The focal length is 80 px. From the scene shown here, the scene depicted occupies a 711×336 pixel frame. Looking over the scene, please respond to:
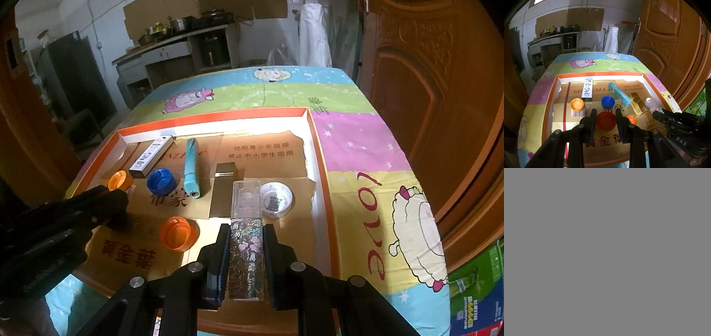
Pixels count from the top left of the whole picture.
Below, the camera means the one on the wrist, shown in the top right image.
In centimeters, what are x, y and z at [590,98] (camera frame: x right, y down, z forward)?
(-3.6, 1.9, 17.9)

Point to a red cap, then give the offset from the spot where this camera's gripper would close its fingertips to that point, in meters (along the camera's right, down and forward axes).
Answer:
[606, 121], offset (0.000, 0.010, -0.021)

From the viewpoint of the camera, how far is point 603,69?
1.031 ft

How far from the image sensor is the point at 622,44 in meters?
1.392

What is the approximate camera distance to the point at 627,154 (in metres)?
0.110

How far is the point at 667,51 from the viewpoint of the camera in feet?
1.464

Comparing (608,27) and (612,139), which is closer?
(612,139)

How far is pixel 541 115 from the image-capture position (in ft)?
0.447

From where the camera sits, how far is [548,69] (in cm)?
27.8

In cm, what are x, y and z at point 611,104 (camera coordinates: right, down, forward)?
(1.0, 3.1, 17.3)

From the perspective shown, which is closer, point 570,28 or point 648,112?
point 648,112

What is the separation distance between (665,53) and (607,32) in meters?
1.169

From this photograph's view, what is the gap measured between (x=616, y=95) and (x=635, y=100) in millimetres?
48

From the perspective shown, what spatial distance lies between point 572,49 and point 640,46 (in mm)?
1257

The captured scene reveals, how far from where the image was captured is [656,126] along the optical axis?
156 mm

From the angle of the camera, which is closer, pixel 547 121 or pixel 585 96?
pixel 547 121

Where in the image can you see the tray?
(550, 103)

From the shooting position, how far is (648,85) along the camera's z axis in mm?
247

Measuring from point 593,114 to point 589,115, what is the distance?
2.36 inches
